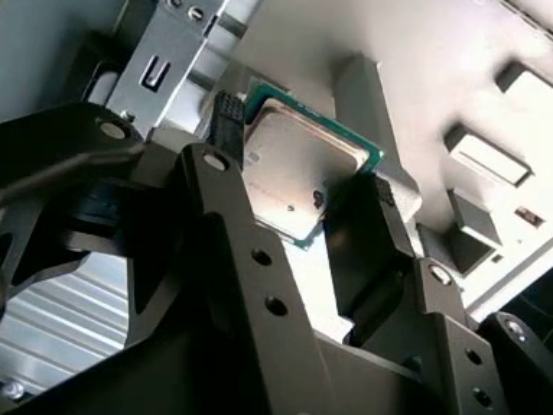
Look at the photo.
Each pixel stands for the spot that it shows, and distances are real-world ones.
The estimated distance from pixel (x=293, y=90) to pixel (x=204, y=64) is 2 in.
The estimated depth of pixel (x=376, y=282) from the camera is 5 in.
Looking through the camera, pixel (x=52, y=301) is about 19 in away.
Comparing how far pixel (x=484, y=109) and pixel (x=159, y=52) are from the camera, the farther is pixel (x=484, y=109).
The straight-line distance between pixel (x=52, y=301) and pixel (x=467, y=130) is 14 in.
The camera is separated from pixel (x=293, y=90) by 14 in.
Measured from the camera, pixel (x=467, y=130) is 14 in away.
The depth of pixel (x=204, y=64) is 14 in.
